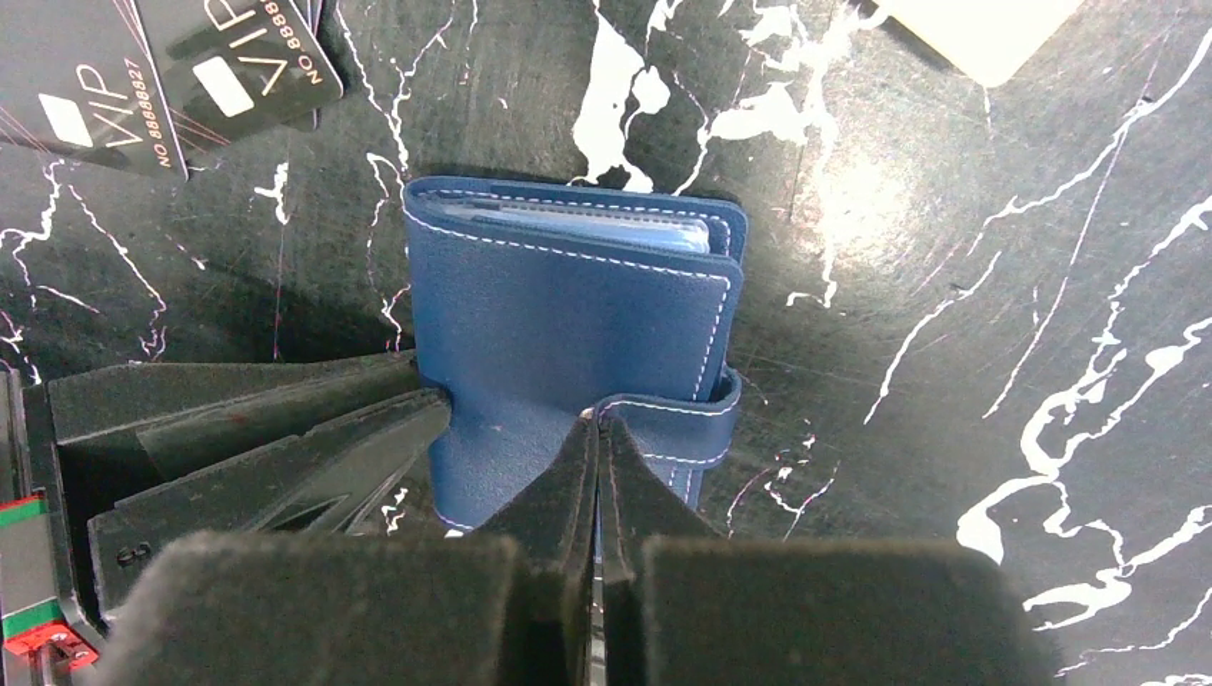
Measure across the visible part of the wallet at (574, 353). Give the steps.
True span: about 7.8 cm
Endpoints: (416, 353), (725, 353)
Apparent span = 725 - 416 = 309 px
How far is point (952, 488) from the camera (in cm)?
17.6
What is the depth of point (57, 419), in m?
0.13
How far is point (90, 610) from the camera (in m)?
0.11
